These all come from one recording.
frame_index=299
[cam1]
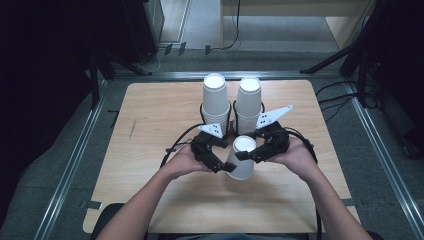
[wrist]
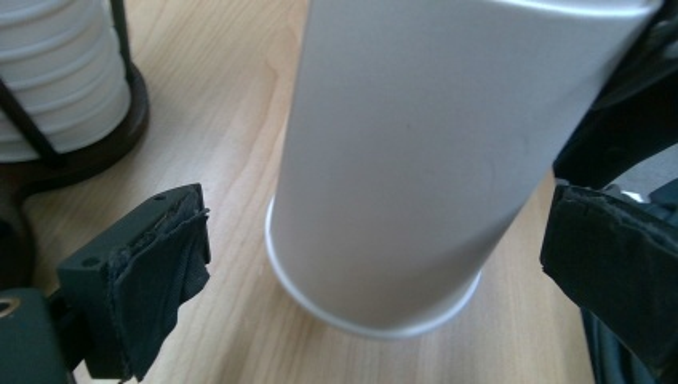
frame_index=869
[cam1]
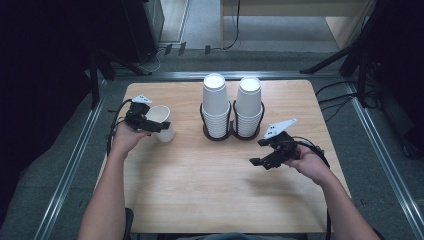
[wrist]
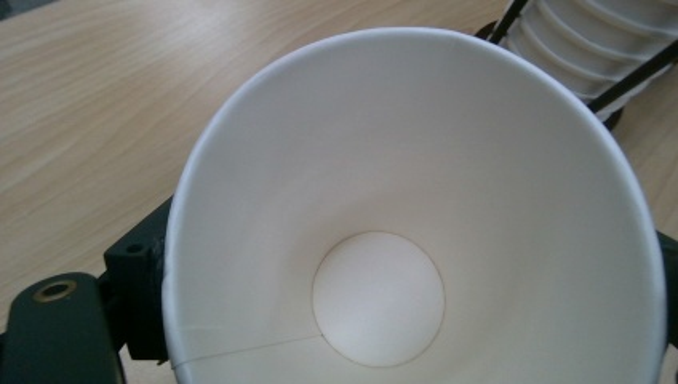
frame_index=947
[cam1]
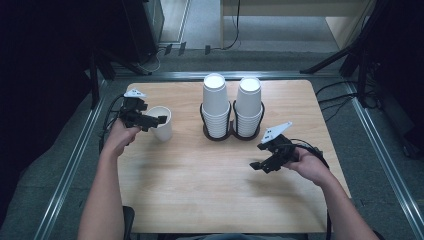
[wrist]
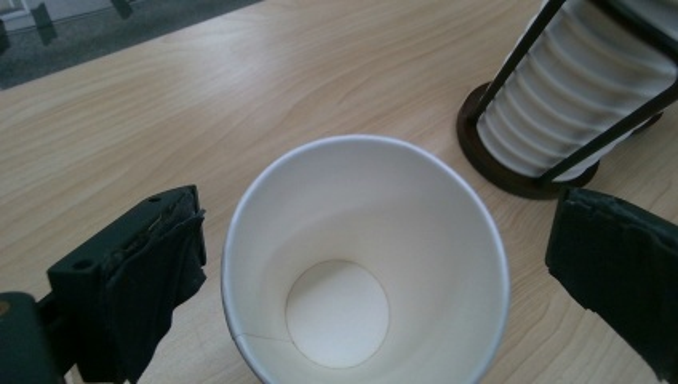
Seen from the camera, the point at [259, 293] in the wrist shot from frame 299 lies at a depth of 0.173 m.
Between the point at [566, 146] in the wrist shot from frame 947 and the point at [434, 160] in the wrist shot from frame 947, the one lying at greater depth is the point at [566, 146] in the wrist shot from frame 947.
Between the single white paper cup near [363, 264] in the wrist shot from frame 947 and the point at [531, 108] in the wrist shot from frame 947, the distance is 0.135 m.
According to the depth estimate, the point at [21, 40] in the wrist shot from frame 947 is 1.128 m from the camera.
